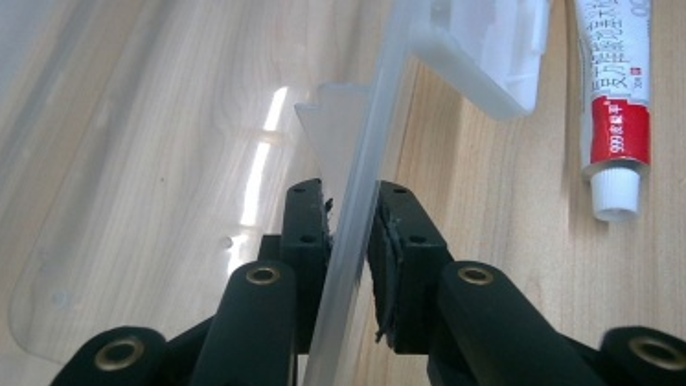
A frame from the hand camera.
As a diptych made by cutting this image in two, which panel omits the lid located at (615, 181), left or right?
Left.
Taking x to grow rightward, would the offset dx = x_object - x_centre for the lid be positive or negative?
Positive.
